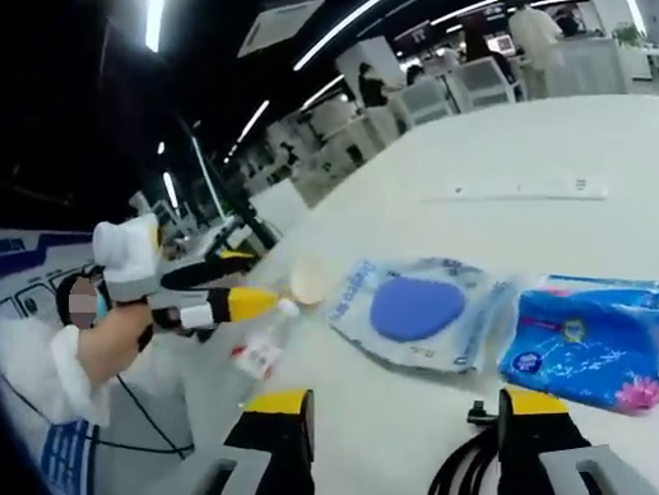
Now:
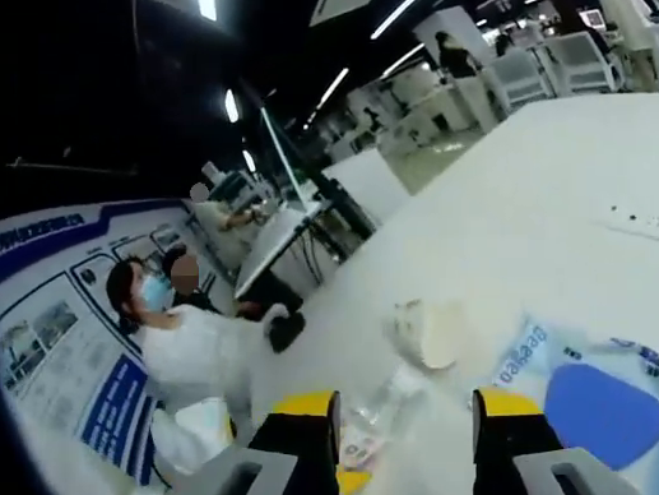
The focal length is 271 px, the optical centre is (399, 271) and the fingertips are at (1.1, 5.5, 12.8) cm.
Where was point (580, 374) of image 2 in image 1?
[398, 284]
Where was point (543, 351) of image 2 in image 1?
[373, 277]
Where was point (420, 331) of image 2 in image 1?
[290, 275]
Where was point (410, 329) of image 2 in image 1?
[287, 279]
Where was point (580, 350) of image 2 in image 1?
[399, 270]
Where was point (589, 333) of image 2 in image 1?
[408, 262]
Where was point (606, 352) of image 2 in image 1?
[417, 268]
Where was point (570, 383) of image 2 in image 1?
[391, 291]
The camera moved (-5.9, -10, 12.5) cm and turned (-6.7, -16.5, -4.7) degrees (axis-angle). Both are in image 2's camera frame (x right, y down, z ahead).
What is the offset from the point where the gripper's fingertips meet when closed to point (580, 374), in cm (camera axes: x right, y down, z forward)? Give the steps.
Same point in image 1: (398, 284)
Lens distortion: too large to triangulate
Estimated depth: about 16.7 cm
Right of the camera: about 14.3 cm
Down from the camera: about 8.2 cm
From the fingertips = (right, down, depth) - fingertips = (14.3, 8.2, 16.7) - (1.1, 5.5, 12.8) = (13.2, 2.7, 3.9) cm
Would the fingertips close on that exact spot? no
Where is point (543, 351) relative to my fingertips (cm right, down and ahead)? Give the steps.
Same point in image 1: (373, 277)
Lens distortion: too large to triangulate
Estimated depth: about 20.3 cm
Right of the camera: about 12.5 cm
Down from the camera: about 7.0 cm
From the fingertips = (right, down, depth) - fingertips = (12.5, 7.0, 20.3) - (1.1, 5.5, 12.8) = (11.4, 1.5, 7.5) cm
Would the fingertips close on that exact spot? no
